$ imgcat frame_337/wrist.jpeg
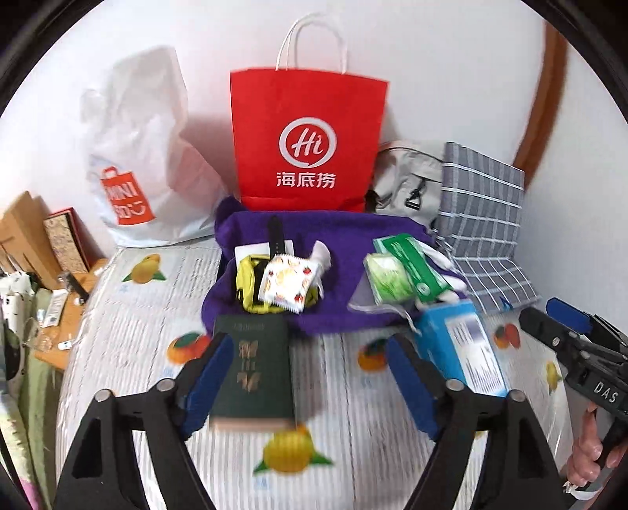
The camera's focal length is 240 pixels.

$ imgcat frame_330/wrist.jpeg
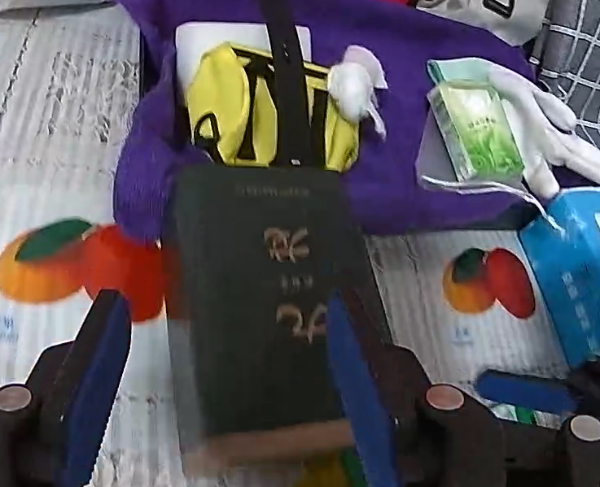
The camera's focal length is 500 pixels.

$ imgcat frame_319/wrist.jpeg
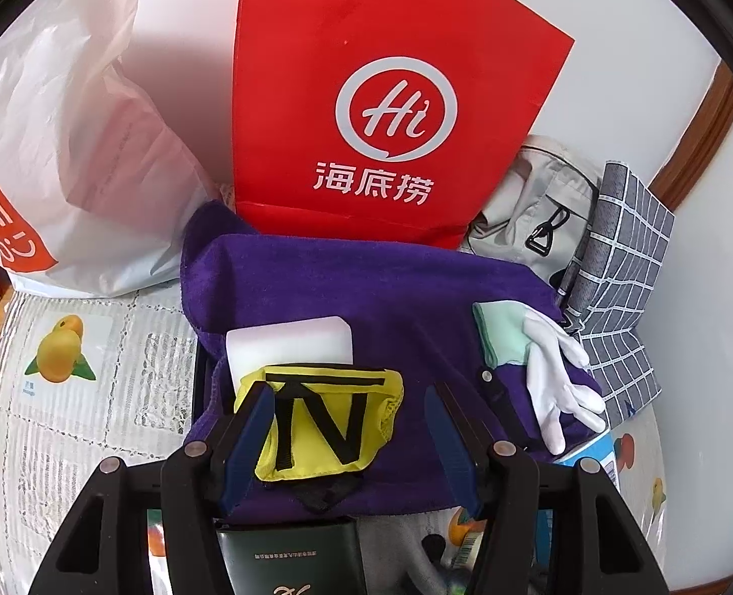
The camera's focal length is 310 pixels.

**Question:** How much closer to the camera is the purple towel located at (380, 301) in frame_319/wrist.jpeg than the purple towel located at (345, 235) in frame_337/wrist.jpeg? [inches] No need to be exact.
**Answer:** 5 in

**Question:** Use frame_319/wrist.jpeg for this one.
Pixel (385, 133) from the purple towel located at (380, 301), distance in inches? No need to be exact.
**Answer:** Around 6 in

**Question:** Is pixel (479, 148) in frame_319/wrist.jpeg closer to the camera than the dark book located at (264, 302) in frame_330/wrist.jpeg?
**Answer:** No

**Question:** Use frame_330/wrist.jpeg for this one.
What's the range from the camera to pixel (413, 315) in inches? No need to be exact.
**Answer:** Around 11 in

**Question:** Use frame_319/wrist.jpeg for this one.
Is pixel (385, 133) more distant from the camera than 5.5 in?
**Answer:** Yes

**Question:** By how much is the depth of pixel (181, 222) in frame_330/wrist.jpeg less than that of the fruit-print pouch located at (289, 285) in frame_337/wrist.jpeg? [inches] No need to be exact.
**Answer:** 4 in

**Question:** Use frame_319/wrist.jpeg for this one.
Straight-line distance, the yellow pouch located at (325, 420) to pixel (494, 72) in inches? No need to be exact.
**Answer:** Around 10 in

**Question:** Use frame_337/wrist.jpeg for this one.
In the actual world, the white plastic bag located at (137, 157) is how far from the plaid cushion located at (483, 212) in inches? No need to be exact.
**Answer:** Around 22 in

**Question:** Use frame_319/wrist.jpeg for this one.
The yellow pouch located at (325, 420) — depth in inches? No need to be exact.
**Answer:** Around 7 in

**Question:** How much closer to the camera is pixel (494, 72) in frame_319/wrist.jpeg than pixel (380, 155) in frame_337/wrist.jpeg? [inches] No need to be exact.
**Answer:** 10 in

